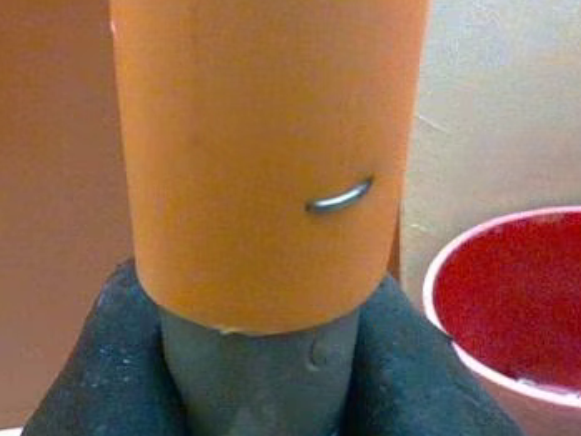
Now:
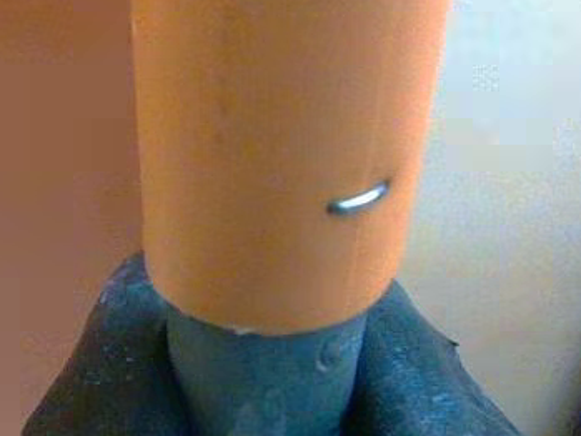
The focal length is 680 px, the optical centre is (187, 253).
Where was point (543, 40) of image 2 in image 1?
out of view
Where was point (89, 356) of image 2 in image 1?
on the gripper
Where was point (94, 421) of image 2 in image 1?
on the gripper
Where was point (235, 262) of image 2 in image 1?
moved
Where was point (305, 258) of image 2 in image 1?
moved
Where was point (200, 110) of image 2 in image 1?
moved
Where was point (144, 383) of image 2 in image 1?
on the gripper
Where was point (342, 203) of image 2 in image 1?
moved
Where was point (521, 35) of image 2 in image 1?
out of view
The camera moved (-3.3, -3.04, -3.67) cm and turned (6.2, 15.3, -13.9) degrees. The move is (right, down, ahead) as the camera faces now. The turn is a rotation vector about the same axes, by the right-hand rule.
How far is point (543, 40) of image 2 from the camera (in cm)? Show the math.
In image 1: out of view, so can't triangulate
Estimated depth ≈ 63.8 cm
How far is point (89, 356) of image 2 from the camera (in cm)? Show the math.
In image 1: it moves with the camera, so can't triangulate
Estimated depth ≈ 7.1 cm
